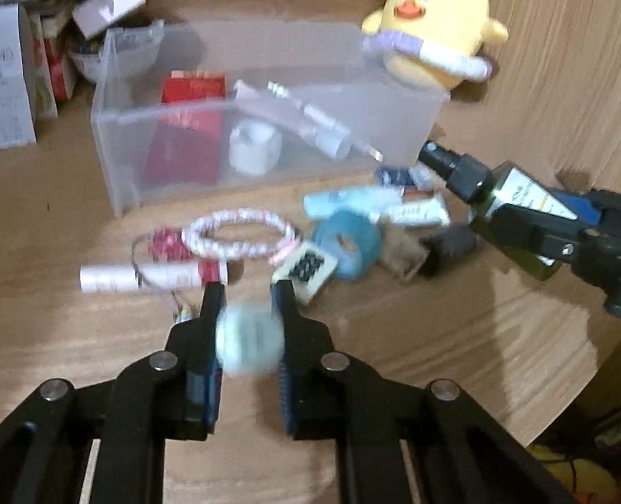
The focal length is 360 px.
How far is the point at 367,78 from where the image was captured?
1.122 ft

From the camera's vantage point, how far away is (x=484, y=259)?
0.831 feet

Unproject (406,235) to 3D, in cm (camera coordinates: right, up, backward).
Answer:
(6.0, 0.9, -21.9)

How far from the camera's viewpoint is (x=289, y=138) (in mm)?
230

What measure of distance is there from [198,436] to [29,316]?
15.8 centimetres

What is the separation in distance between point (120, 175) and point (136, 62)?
0.159 metres

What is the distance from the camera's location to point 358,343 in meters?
0.195

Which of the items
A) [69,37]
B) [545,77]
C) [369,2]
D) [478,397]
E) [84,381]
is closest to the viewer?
[84,381]

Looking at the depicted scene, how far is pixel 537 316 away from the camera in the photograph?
22.7 centimetres

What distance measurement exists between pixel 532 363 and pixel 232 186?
245 mm

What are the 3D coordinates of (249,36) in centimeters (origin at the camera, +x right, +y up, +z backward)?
(-5.4, 20.7, -30.0)

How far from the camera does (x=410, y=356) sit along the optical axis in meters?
0.195

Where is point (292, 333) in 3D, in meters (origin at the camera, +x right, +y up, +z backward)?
(-0.004, -0.022, -0.095)

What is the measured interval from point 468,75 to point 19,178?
0.459 m

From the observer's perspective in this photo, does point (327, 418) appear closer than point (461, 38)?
Yes

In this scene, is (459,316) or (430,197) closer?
(459,316)

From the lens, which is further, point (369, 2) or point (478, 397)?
point (369, 2)

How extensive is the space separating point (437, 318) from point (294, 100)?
0.160 m

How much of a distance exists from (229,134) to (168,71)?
0.157 metres

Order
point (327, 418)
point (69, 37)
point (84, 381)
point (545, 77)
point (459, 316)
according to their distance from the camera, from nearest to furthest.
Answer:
point (327, 418)
point (84, 381)
point (459, 316)
point (69, 37)
point (545, 77)

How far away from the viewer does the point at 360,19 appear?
0.439 metres

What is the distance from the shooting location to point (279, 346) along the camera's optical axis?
0.296 ft

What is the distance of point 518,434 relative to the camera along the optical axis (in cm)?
16.9
